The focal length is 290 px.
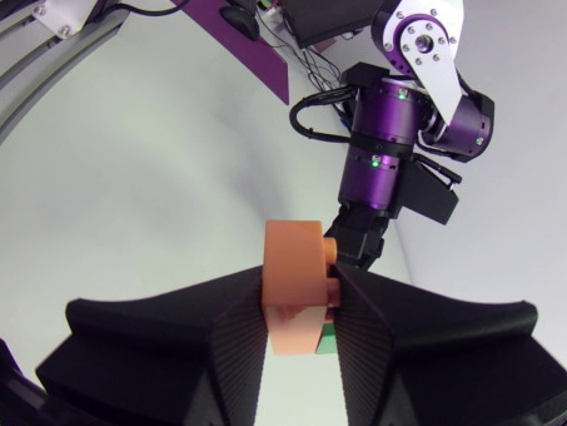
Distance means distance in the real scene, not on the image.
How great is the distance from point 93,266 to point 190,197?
12.4 centimetres

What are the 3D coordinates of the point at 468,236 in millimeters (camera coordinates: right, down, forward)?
(520, 74, 682)

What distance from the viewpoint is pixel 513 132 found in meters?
0.64

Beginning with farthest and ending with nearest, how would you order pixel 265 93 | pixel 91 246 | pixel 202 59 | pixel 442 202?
pixel 265 93 > pixel 202 59 > pixel 442 202 > pixel 91 246

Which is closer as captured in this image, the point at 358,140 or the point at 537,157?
the point at 358,140

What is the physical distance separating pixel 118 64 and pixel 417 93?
0.30 m

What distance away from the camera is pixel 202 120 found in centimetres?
33.0

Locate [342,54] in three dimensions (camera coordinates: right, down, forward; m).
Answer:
(0.362, -1.006, 1.586)

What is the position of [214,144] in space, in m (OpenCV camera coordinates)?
(-0.084, -0.082, 0.333)

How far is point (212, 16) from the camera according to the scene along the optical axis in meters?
0.47

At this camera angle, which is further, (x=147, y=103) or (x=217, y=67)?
(x=217, y=67)

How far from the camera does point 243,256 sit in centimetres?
29.3

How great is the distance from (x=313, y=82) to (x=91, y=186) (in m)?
0.82

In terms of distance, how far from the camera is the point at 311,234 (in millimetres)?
115

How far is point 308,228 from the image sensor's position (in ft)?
0.39

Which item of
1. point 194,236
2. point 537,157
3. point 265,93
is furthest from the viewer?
point 537,157

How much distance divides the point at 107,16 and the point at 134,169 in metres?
0.16

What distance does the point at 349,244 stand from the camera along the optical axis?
214mm

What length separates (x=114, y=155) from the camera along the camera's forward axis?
0.698ft

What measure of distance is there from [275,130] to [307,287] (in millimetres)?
414

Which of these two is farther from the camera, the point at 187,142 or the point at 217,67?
the point at 217,67

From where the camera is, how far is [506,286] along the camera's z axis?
0.55 m

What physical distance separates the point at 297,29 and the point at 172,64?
53.6cm
